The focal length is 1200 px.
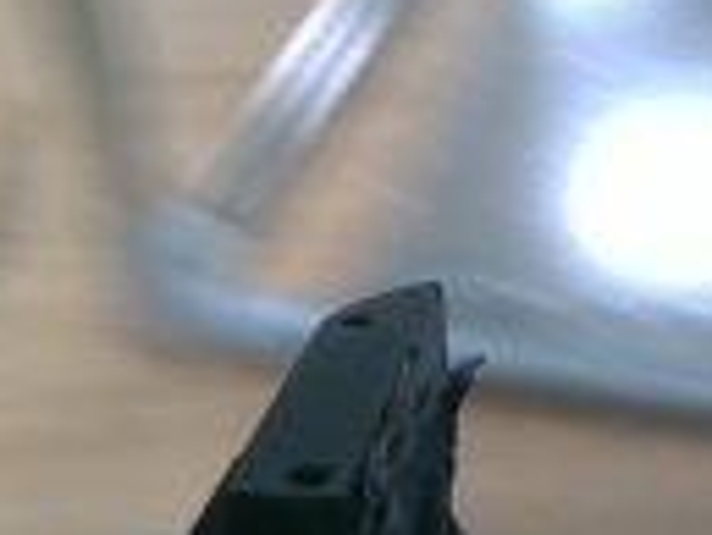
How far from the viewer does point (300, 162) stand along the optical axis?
261mm

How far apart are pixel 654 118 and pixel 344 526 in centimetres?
20.4

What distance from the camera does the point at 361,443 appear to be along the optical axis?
0.270 ft

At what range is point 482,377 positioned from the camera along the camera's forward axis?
0.206m

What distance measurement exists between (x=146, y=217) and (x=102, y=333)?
0.034m

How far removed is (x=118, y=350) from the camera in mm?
221

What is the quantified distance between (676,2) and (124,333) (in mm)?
166

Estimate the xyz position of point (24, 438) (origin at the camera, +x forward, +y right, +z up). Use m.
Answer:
(0.207, -0.052, -0.028)

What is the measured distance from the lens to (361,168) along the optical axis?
10.12 inches

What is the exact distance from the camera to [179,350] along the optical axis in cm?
22.0

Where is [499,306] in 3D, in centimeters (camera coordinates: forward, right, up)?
(21.9, 2.7, -0.7)

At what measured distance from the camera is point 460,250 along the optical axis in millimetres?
233

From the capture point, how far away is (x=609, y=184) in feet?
0.802

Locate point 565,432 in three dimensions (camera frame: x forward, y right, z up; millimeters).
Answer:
(194, 35, -27)

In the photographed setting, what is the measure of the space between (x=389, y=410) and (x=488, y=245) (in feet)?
0.484

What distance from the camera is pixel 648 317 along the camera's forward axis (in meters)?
0.213
